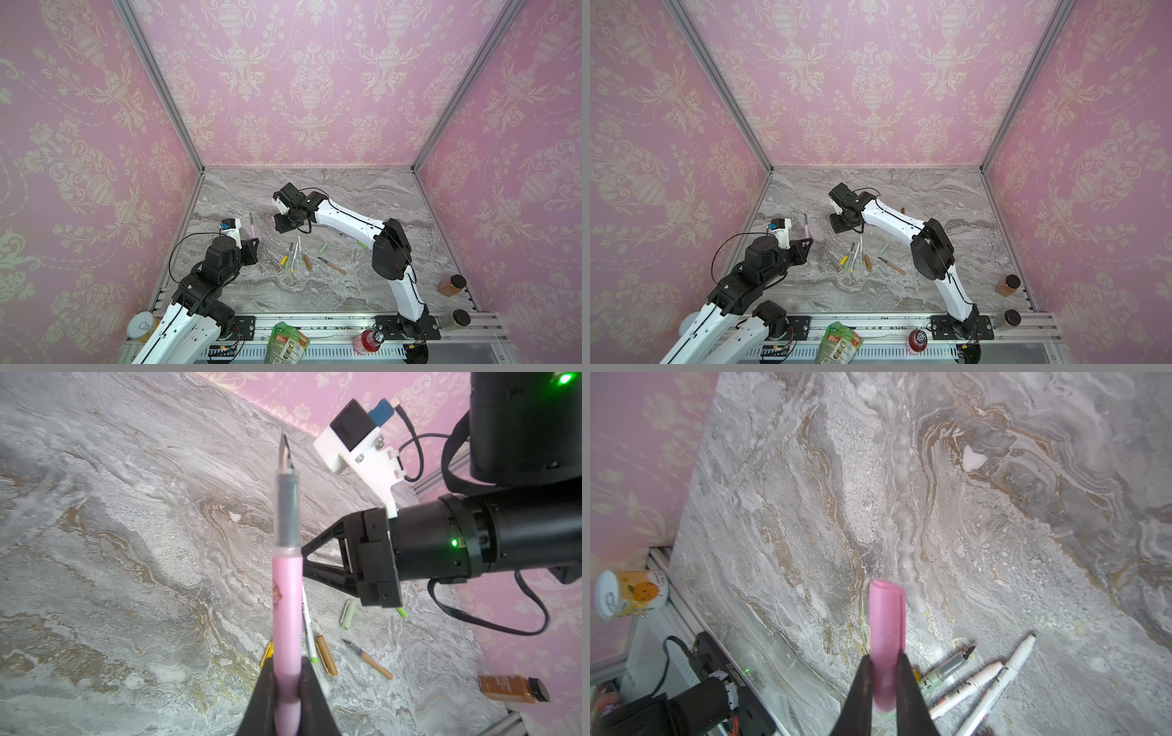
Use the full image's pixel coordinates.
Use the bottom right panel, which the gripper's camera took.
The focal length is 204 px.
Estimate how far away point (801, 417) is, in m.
0.247
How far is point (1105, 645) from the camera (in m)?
0.151
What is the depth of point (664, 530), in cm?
41.0
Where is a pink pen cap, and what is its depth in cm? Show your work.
Position in the image: (887, 620)
Edges: (886, 713), (887, 581)
Apparent span = √((887 − 886)² + (713 − 581)²) = 132 px
Real span ≈ 5.7 cm
Depth = focal length × real span ÷ apparent span = 204 × 5.7 ÷ 132 = 8.8 cm
